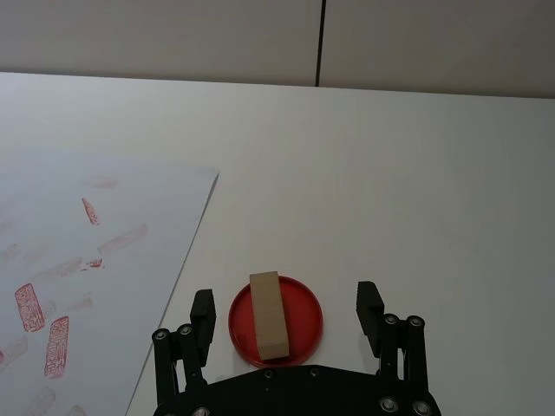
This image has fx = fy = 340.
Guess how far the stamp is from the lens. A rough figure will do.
201 mm
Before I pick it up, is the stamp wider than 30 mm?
no
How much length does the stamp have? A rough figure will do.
50 mm
